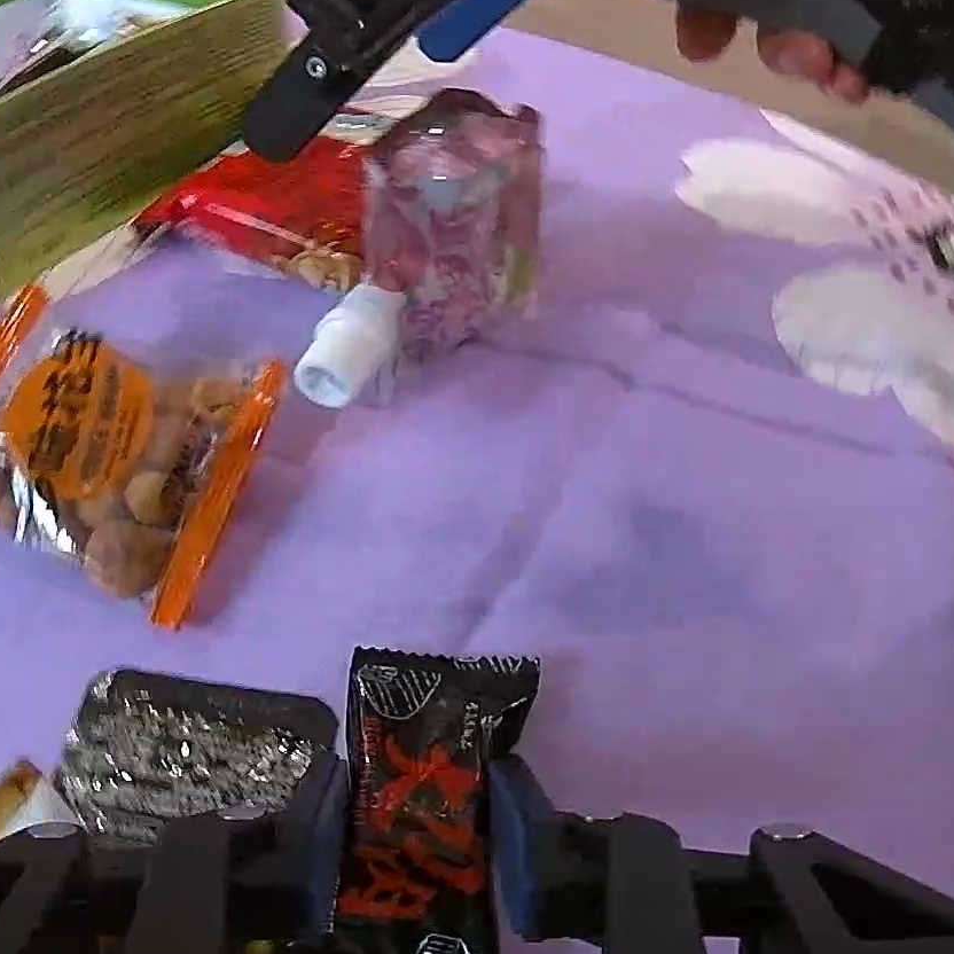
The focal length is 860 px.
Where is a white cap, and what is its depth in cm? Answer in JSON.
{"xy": [351, 344], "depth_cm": 19.7}
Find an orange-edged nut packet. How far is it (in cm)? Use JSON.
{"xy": [101, 463], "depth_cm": 19.9}
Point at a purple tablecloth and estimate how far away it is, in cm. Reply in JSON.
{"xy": [695, 545], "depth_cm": 20.4}
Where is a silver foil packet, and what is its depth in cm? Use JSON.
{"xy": [182, 763], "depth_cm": 17.1}
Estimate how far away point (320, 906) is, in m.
0.10
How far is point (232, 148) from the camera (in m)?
0.29
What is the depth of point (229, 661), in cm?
19.0
